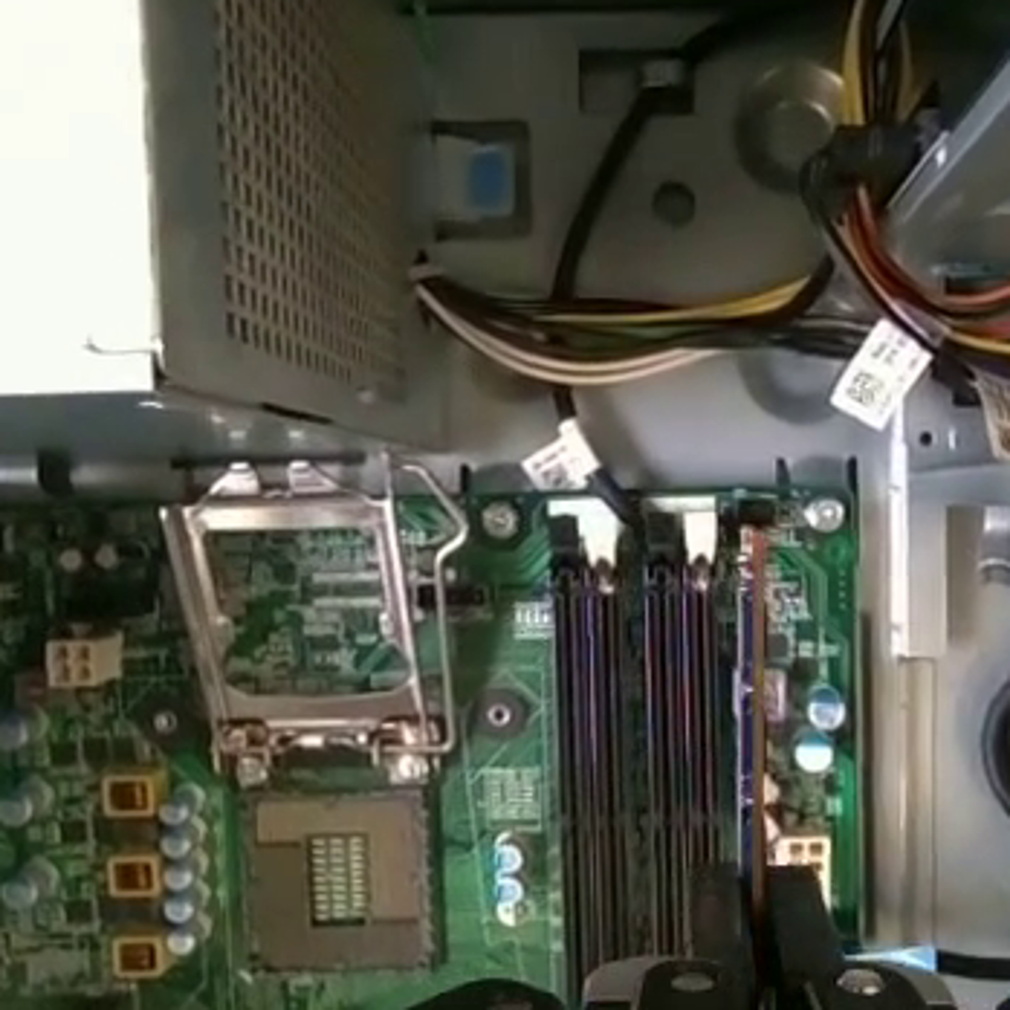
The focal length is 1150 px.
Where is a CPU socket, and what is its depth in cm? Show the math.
Location: (325, 881)
Opposite edges: (251, 883), (433, 878)
Size in pixels = √((433 - 251)² + (883 - 878)²) = 182 px
Real size ≈ 4.1 cm
Depth = focal length × real size / size in pixels = 1150 × 4.1 / 182 = 25.9 cm
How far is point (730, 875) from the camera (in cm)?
16.2
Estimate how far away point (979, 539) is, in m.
0.27
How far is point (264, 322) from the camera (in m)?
0.14
